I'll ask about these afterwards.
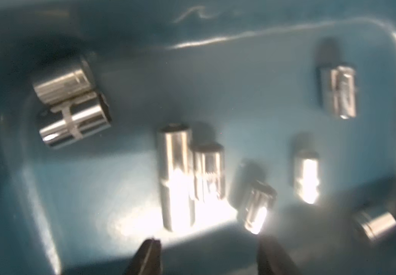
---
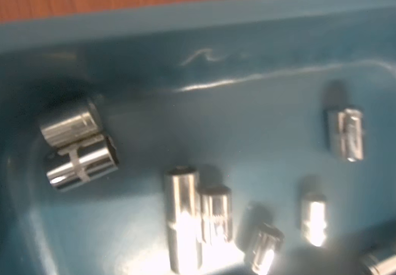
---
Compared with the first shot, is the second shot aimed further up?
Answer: Yes.
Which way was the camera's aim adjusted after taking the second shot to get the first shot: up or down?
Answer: Down.
